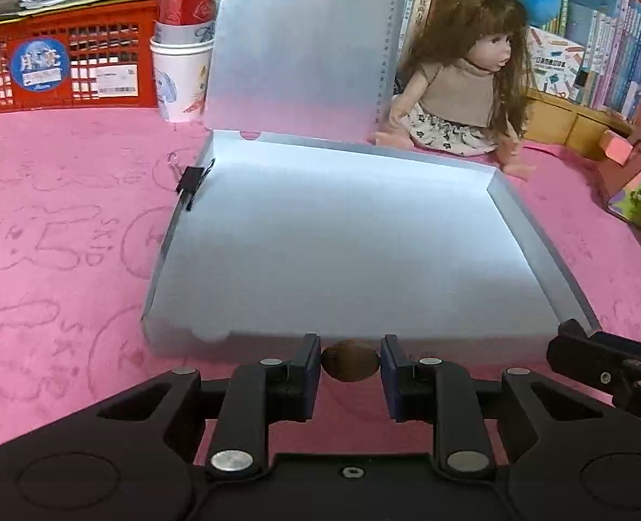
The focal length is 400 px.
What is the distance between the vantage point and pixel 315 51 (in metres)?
0.440

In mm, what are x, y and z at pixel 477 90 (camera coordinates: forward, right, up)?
(446, 194, 213)

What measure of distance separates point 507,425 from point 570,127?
25.99 inches

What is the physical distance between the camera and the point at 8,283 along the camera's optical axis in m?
0.233

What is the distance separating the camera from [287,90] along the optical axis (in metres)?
0.449

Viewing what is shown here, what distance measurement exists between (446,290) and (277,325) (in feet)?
0.432

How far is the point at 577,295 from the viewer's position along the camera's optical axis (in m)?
0.268

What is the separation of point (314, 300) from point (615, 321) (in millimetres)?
283

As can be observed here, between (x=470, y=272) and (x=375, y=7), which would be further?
(x=375, y=7)

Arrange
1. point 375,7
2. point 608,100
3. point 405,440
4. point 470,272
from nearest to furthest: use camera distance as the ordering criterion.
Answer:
point 405,440
point 470,272
point 375,7
point 608,100

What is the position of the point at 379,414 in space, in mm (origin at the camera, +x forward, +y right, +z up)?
(217, 32, -88)

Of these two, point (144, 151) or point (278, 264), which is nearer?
point (278, 264)

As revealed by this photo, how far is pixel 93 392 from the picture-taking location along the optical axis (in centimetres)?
19.5

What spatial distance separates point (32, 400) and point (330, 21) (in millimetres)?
481

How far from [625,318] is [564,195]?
224 mm

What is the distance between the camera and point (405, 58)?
0.464 metres

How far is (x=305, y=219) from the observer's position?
33.0 cm

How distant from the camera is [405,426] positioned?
21.3cm

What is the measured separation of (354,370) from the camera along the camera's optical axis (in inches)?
5.99

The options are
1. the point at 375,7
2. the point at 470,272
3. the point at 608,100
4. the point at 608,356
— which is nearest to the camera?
the point at 608,356

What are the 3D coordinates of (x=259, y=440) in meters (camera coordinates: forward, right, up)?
(0.068, -0.012, -0.033)

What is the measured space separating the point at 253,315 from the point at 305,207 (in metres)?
0.123
